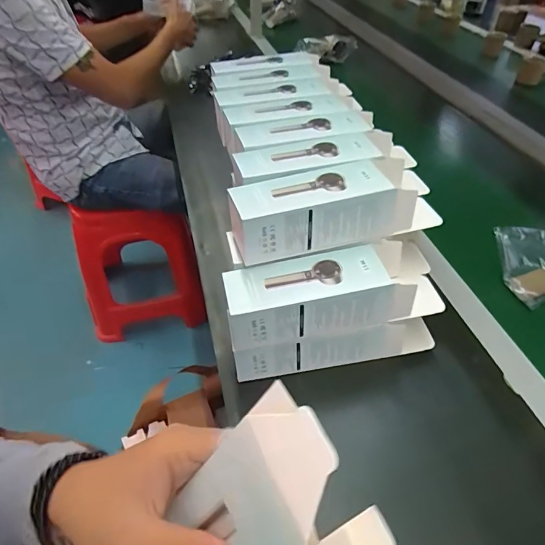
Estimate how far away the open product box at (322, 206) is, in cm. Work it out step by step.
Edge pixels: (231, 228), (417, 191)
True size ≈ 20.1 cm
Size in the image = sqrt((417 - 231)^2 + (228 - 191)^2) = 190 px
Focal length ≈ 420 px
Depth = focal length * true size / size in the image = 420 * 20.1 / 190 = 44.4 cm
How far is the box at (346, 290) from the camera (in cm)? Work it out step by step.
Edge pixels: (227, 309), (429, 269)
True size ≈ 21.3 cm
Size in the image = sqrt((429 - 227)^2 + (309 - 269)^2) = 206 px
Depth = focal length * true size / size in the image = 420 * 21.3 / 206 = 43.4 cm
